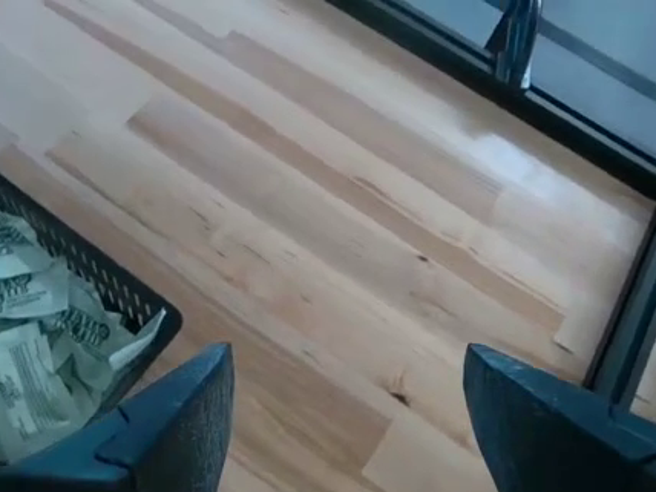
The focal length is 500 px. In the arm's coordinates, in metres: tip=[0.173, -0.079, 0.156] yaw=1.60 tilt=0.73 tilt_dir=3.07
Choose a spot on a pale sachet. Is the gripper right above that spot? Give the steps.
Pale sachet: at (5, 253)
Spot straight below the gripper: (301, 426)
Gap right in the picture: about -0.152 m
Gap up in the picture: about 0.077 m
Picture right, in the arm's axes = (cos(yaw), sin(yaw)) = (cos(1.60), sin(1.60)) = (-0.029, 1.000)
Picture up, in the arm's axes = (-sin(yaw), cos(yaw)) = (-1.000, -0.029)
Move = gap right * picture right + gap up * picture up = -0.152 * (-0.029, 1.000) + 0.077 * (-1.000, -0.029) = (-0.073, -0.154) m
Target = tip + move = (0.173, -0.079) + (-0.073, -0.154) = (0.100, -0.233) m
Distance to move = sqrt((-0.073)^2 + (-0.154)^2) = 0.170 m
Lined up (within 0.02 m)? 0.170 >= 0.02, so no
